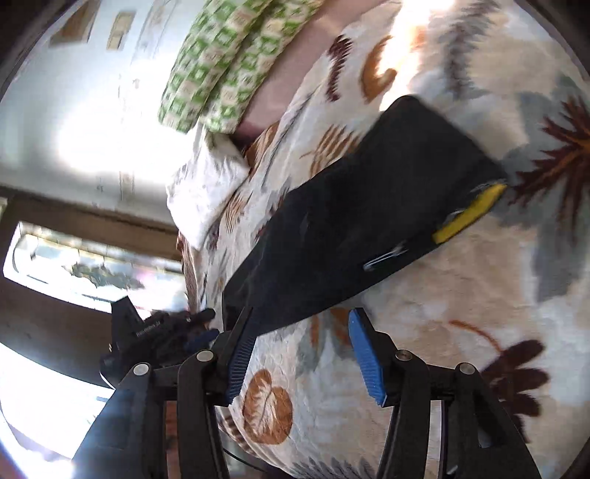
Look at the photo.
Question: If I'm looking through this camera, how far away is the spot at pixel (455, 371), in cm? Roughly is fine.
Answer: 6 cm

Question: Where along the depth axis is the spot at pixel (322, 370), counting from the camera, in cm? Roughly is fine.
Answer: 20 cm

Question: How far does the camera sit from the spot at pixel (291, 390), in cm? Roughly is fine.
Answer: 22 cm

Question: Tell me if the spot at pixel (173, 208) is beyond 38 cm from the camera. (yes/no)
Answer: yes

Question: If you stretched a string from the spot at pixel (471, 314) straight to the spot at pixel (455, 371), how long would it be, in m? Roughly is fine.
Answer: 0.06 m

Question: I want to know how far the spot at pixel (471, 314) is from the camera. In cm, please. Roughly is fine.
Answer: 10 cm

